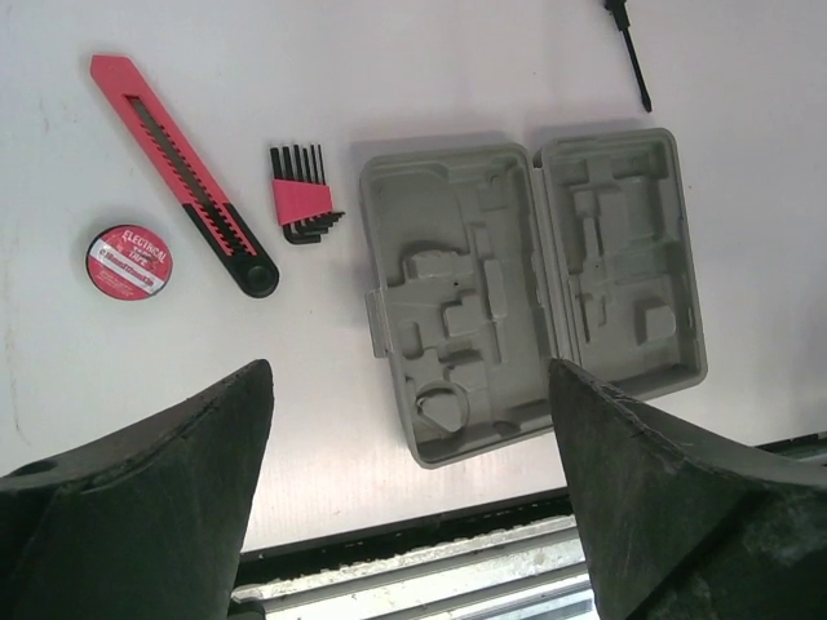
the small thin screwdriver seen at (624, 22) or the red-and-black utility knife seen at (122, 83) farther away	small thin screwdriver
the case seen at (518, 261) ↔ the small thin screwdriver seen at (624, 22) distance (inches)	8.3
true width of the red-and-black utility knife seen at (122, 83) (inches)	0.9
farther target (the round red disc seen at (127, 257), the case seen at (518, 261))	case
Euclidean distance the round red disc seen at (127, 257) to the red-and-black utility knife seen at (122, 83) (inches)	3.8
